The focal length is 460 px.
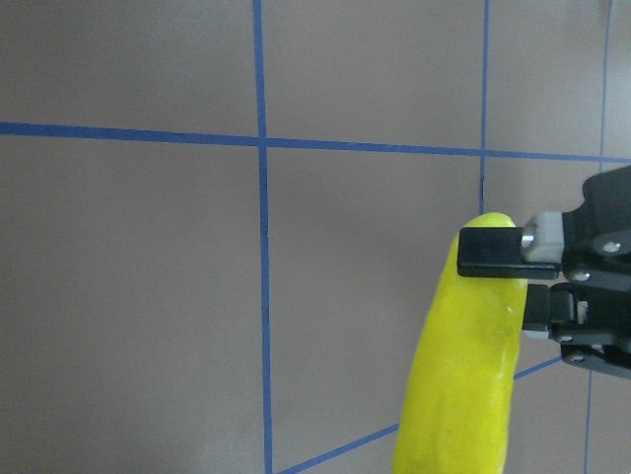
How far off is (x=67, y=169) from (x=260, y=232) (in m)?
0.20

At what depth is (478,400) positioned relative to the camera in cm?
17.8

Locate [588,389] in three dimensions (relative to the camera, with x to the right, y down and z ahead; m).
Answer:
(0.599, 0.331, 1.002)

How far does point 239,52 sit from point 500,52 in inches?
18.26

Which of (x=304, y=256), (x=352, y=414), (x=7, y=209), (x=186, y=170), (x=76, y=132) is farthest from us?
(x=352, y=414)

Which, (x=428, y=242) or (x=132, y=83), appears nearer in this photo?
(x=132, y=83)

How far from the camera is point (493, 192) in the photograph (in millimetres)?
753

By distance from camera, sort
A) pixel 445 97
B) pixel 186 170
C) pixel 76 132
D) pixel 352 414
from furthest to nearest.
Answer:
pixel 445 97 > pixel 352 414 > pixel 186 170 > pixel 76 132

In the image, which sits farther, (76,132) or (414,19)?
(414,19)

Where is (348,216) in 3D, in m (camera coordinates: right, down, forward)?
(0.042, -0.028, 0.585)

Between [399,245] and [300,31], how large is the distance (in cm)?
30.5

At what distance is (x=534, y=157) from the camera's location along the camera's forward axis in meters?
0.81

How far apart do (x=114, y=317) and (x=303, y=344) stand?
22.3cm

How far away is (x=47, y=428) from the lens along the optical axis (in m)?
0.41

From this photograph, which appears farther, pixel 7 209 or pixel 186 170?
pixel 186 170

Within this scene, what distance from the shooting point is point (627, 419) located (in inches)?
44.76

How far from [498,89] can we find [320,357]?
511 millimetres

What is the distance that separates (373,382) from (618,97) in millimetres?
833

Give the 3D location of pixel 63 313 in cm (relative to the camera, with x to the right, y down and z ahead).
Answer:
(-22.5, 6.7, 40.9)

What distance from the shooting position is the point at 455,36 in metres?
0.67

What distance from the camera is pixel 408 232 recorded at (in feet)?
2.13

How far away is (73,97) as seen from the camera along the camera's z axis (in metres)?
0.40

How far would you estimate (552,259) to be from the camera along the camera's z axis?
0.584 ft
